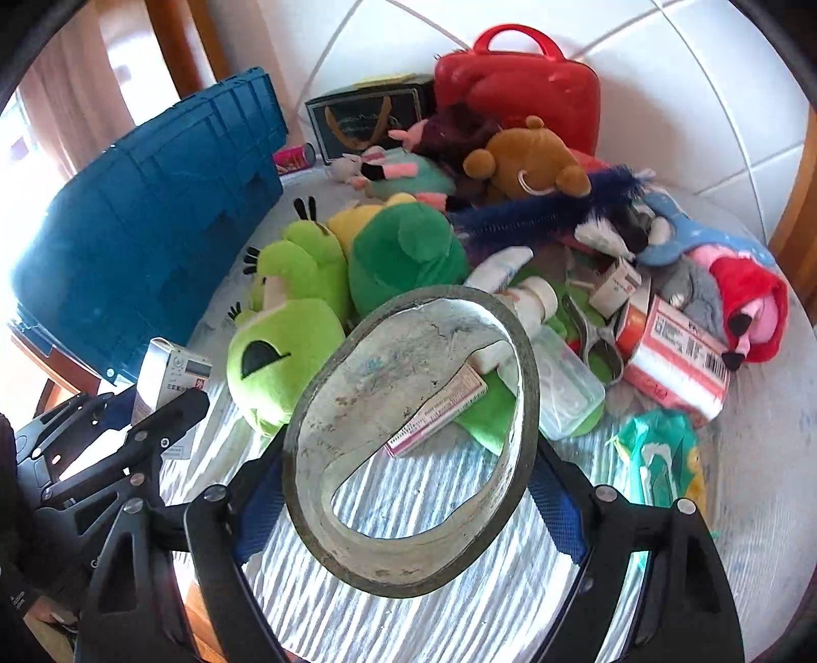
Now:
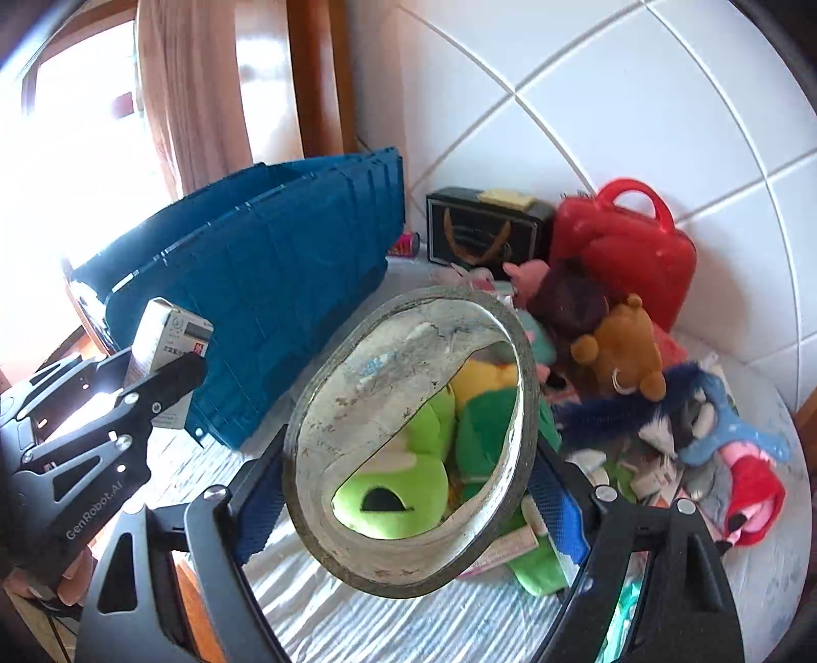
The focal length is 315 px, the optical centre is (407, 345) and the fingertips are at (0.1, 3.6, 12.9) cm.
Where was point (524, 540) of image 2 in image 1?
[466, 384]
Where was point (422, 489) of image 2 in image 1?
[300, 328]
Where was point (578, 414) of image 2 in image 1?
[485, 222]
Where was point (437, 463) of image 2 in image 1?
[318, 301]
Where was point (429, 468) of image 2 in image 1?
[305, 305]
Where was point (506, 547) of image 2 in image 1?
[445, 397]
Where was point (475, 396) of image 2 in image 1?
[359, 232]
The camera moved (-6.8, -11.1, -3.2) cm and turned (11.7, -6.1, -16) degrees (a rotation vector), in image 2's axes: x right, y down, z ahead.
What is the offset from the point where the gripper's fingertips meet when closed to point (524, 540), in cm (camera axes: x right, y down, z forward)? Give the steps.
In image 1: (466, 384)
Lens distortion: too large to triangulate
Estimated depth ≈ 27.5 cm
Right of the camera ≈ 12.6 cm
Down from the camera ≈ 21.2 cm
Offset = (right, down, depth) − fingertips = (12.6, 21.2, 27.5) − (0.1, 3.6, 12.9) = (12.5, 17.6, 14.6) cm
Would the fingertips close on that exact spot? no
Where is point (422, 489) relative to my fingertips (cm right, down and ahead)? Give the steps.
In image 1: (300, 328)
Lens distortion: too large to triangulate
Estimated depth ≈ 25.5 cm
Right of the camera ≈ 1.3 cm
Down from the camera ≈ 12.6 cm
Offset = (right, down, depth) − fingertips = (1.3, 12.6, 25.5) − (0.1, 3.6, 12.9) = (1.2, 9.0, 12.6) cm
Would the fingertips close on that exact spot? no
